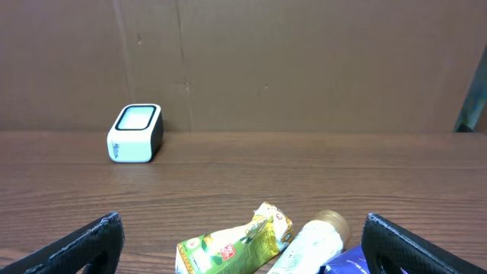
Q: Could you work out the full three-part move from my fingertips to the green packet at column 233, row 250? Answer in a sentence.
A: In the tool frame, the green packet at column 233, row 250 is offset from the fingertips by 8 mm to the left, 141 mm down and 109 mm forward.
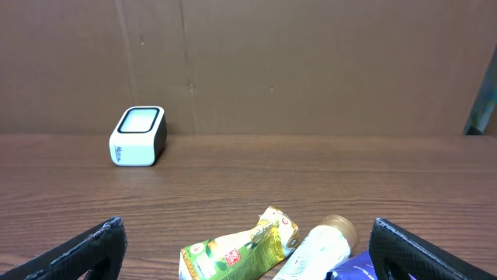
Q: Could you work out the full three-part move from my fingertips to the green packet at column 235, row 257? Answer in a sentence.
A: In the tool frame, the green packet at column 235, row 257 is offset from the fingertips by 11 mm to the left, 141 mm down and 108 mm forward.
